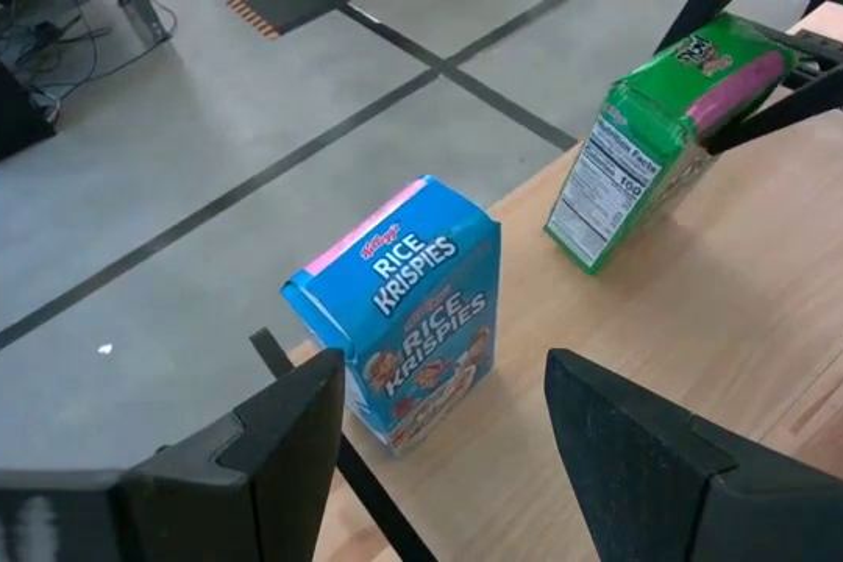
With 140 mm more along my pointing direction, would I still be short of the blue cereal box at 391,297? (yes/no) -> no
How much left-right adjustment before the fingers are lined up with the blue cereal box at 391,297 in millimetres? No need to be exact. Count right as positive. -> -15
